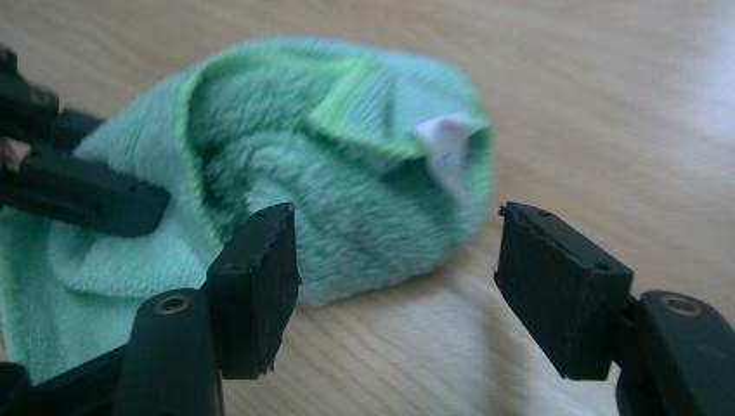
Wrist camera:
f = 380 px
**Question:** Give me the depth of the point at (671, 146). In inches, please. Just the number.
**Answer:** 5.6

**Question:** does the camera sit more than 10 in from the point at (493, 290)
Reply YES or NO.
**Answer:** NO.

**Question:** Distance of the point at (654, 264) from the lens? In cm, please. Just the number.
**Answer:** 11.7

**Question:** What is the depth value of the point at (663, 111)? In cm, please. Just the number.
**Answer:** 15.1

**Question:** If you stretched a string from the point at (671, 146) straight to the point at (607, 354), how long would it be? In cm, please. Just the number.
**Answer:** 11.1

